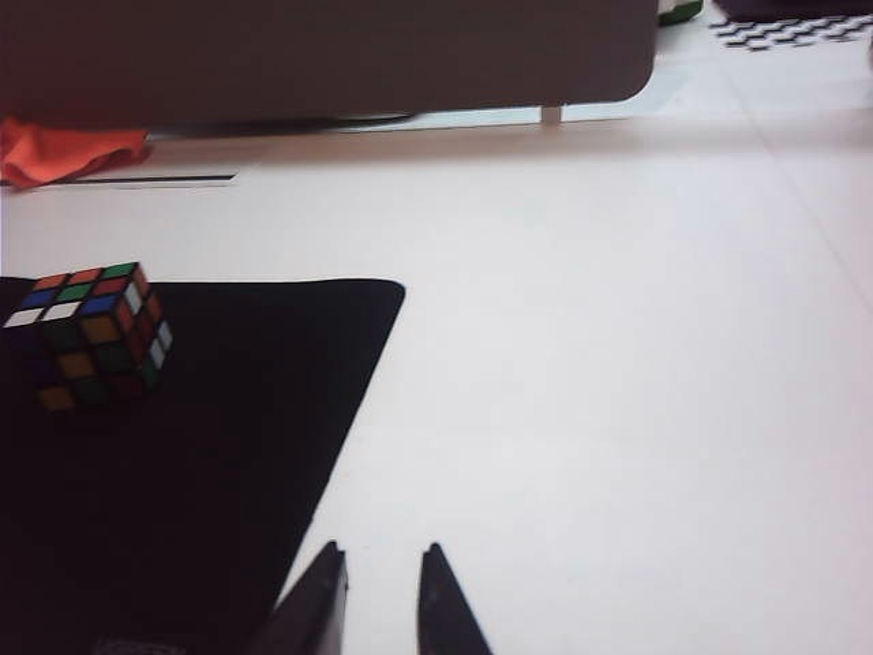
To bring the tool in line with the cube, nudge it left.
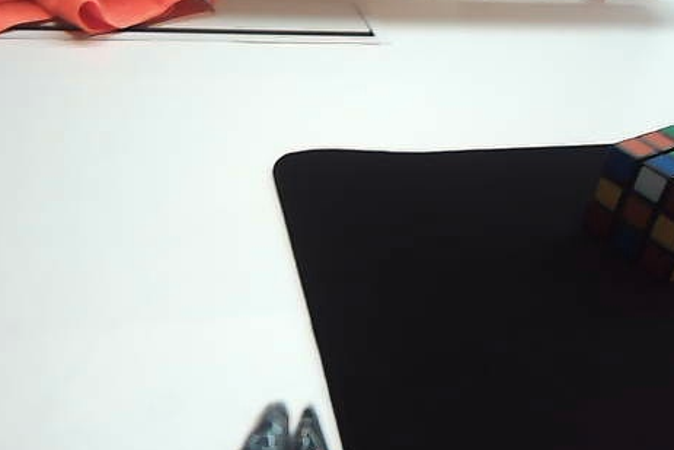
To bring the tool in line with the cube at pixel (671,203), nudge it right.
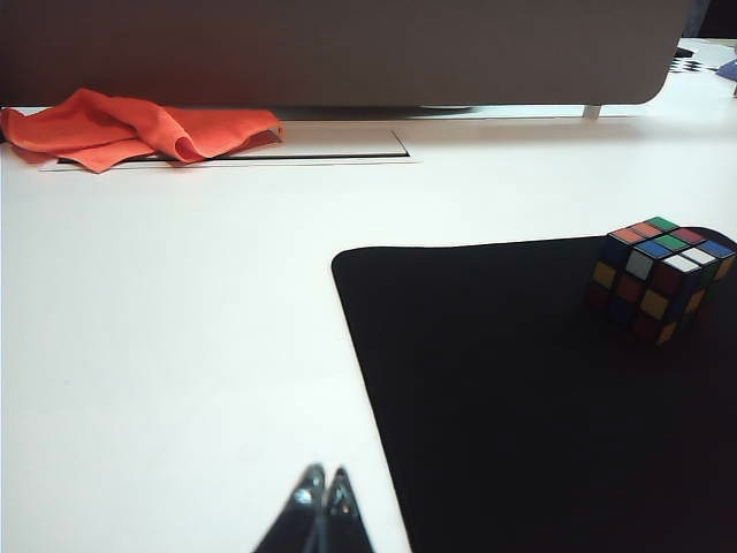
To bring the tool in line with the cube, nudge it right.
